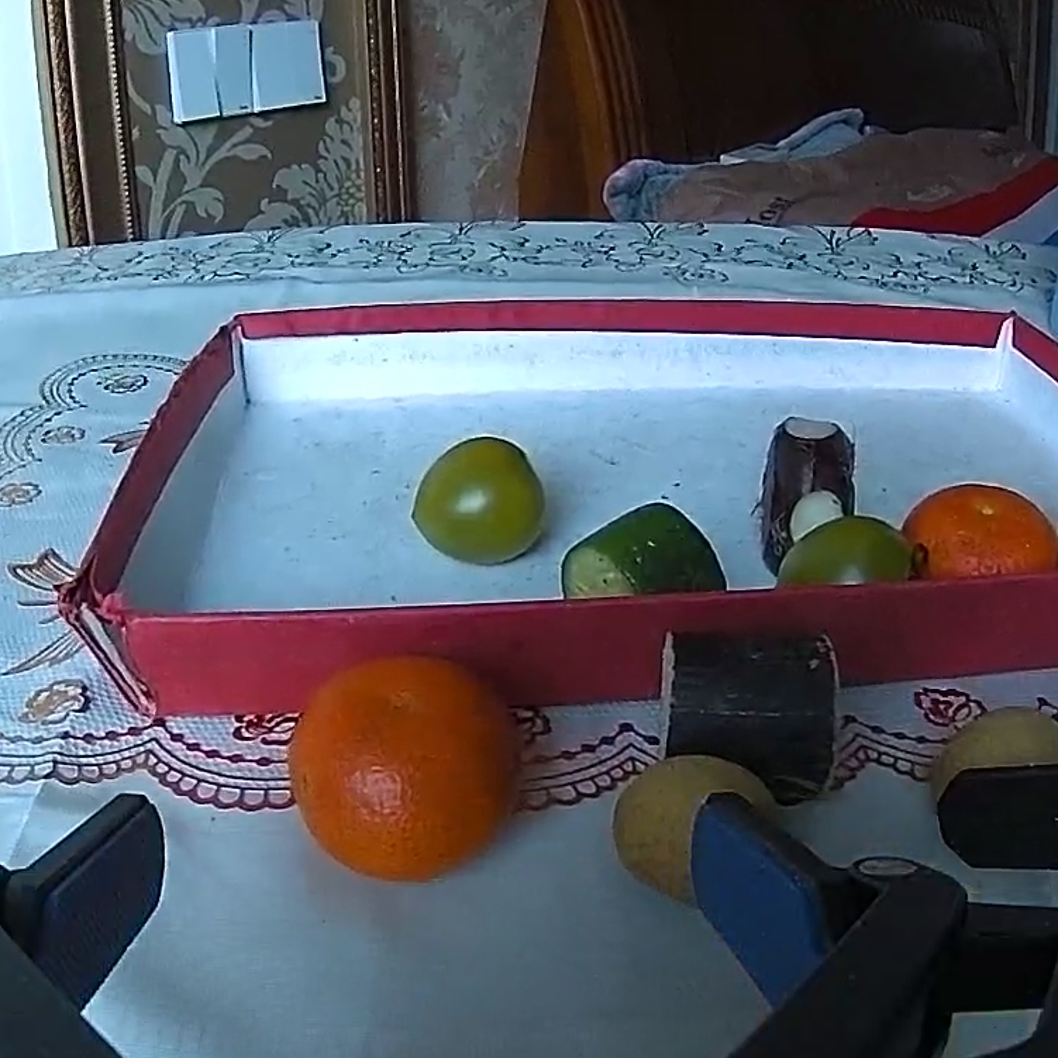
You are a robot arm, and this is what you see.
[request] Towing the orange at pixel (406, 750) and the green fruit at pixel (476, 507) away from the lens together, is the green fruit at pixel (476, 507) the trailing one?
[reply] No
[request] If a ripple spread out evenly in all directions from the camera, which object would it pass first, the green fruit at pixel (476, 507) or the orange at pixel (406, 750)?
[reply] The orange
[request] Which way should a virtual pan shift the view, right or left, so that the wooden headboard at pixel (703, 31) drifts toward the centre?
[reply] Right
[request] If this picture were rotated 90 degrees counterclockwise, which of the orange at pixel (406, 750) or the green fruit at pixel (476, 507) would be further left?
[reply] The green fruit
